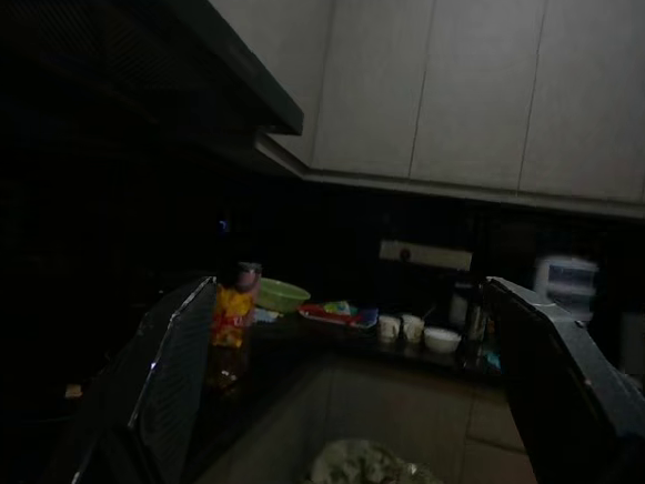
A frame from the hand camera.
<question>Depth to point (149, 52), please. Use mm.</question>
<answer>I'd say 737 millimeters.</answer>
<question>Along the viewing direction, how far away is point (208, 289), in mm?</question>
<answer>Maybe 105 millimeters.</answer>
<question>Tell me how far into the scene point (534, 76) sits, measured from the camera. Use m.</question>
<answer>1.381 meters.</answer>
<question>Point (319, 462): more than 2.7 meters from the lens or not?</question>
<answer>no</answer>
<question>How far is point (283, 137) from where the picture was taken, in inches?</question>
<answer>Maybe 50.1 inches.</answer>
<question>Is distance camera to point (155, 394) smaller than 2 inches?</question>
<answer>no</answer>
